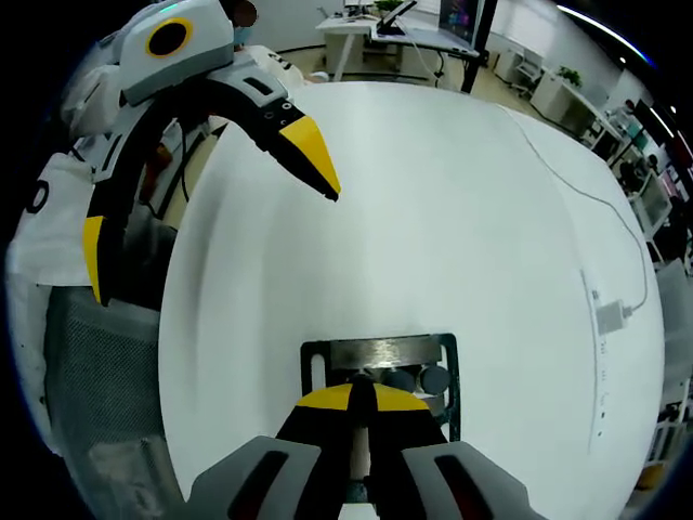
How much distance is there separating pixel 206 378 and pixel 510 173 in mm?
474

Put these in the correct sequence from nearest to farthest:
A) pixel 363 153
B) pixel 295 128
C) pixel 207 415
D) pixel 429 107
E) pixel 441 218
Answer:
1. pixel 295 128
2. pixel 207 415
3. pixel 441 218
4. pixel 363 153
5. pixel 429 107

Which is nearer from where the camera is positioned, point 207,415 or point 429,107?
point 207,415

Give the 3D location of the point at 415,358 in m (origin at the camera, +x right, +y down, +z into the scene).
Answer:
(0.039, 0.055, 0.147)

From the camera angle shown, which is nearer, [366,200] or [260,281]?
[260,281]

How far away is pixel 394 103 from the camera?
0.32 m

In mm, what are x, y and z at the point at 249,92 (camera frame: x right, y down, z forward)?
(-60, -102, 87)

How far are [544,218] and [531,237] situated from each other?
6.1 centimetres

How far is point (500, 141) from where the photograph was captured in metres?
0.30

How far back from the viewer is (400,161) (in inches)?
10.45

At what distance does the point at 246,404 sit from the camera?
16.9 centimetres

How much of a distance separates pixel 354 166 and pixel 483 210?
16.8 cm

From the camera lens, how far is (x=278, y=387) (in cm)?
17.7

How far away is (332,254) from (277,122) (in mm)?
139

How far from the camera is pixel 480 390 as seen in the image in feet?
0.58

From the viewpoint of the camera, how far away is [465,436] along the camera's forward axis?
0.530 ft

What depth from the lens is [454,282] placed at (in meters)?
0.21

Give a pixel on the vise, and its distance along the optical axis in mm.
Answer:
[379,351], 149 mm
